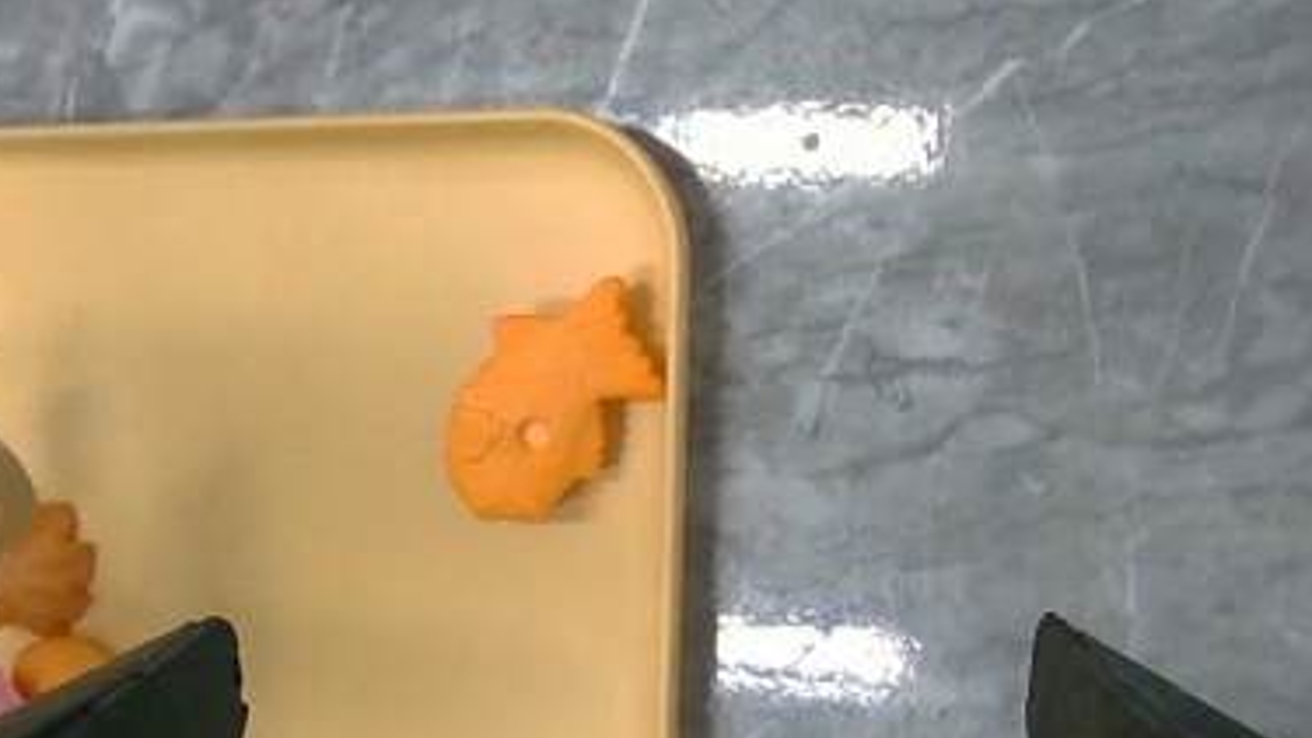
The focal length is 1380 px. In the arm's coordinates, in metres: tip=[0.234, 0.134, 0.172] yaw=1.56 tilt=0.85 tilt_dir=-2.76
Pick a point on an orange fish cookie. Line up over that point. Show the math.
Orange fish cookie: pixel (526, 435)
Where the gripper would land: (952, 500)
Offset right in the image ≈ -0.094 m
Offset up in the image ≈ 0.013 m
Image right, in the arm's axes = (cos(yaw), sin(yaw)) = (cos(1.56), sin(1.56)) = (0.011, 1.000)
Image up, in the arm's axes = (-sin(yaw), cos(yaw)) = (-1.000, 0.011)
Move = offset right × image right + offset up × image up = -0.094 × (0.011, 1.000) + 0.013 × (-1.000, 0.011) = (-0.014, -0.094) m
New position = tip + move = (0.234, 0.134) + (-0.014, -0.094) = (0.220, 0.040) m
Length of the move = √((-0.014)² + (-0.094)²) = 0.095 m
Lined up before moving (within 0.02 m)? 0.095 ≥ 0.02, so no
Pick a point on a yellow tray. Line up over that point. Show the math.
Yellow tray: pixel (222, 323)
Where the gripper would land: (952, 500)
Offset right in the image ≈ -0.191 m
Offset up in the image ≈ 0.039 m
Image right, in the arm's axes = (cos(yaw), sin(yaw)) = (cos(1.56), sin(1.56)) = (0.011, 1.000)
Image up, in the arm's axes = (-sin(yaw), cos(yaw)) = (-1.000, 0.011)
Move = offset right × image right + offset up × image up = -0.191 × (0.011, 1.000) + 0.039 × (-1.000, 0.011) = (-0.041, -0.191) m
New position = tip + move = (0.234, 0.134) + (-0.041, -0.191) = (0.193, -0.057) m
Length of the move = √((-0.041)² + (-0.191)²) = 0.195 m
Lined up before moving (within 0.02 m)? 0.195 ≥ 0.02, so no
